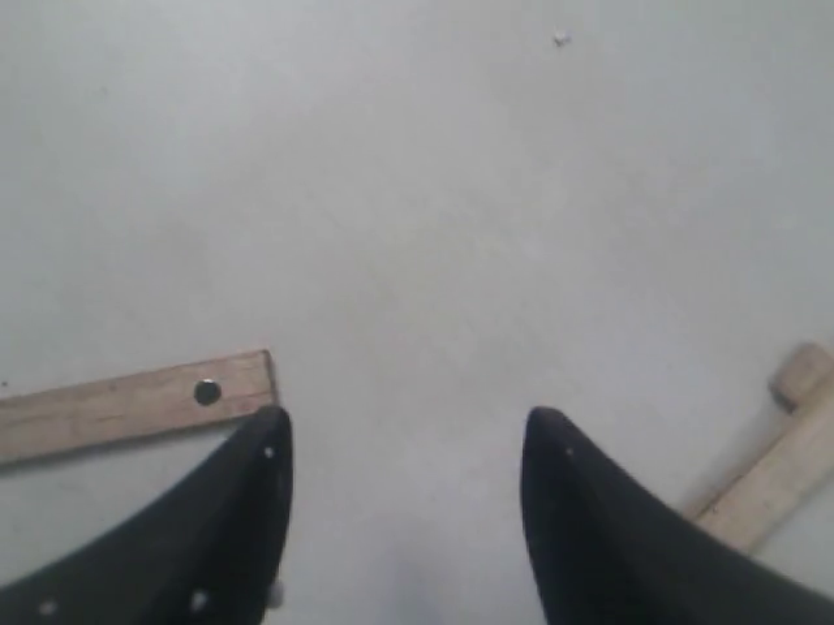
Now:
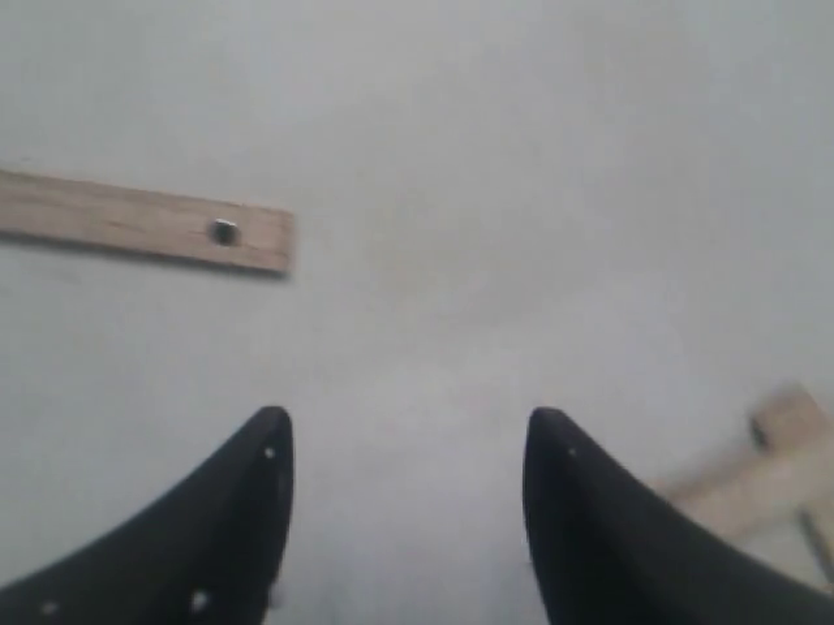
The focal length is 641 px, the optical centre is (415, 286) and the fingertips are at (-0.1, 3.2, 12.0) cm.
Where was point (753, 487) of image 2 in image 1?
[795, 451]
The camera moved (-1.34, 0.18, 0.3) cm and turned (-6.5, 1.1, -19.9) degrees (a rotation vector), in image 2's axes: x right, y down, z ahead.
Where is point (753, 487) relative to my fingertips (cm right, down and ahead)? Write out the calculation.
In image 1: (795, 451)
Lens distortion: small
Corrected for the turn = (795, 451) rotated by (6.5, -1.1, 19.9) degrees = (704, 487)
Parallax in x = 704 - 753 = -49 px
Pixels from centre = 704 - 415 = 289 px
Depth = (focal length * move right - pixels from centre * move ahead) / parallax = (641 * (-1.34) - 289 * 0.3) / (-49) = (-858.94 - 86.7) / (-49) = -945.64 / (-49) = 19.3 cm
Right of the camera = (x - centre x) * depth / focal length = (753 - 415) * 19.3 / 641 = 10.2 cm
Down from the camera = (y - centre y) * depth / focal length = (487 - 286) * 19.3 / 641 = 6.1 cm
From the fingertips = (right, down, depth) - fingertips = (10.2, 6.1, 19.3) - (-0.1, 3.2, 12.0) = (10.3, 2.9, 7.3) cm
Between the fingers? no
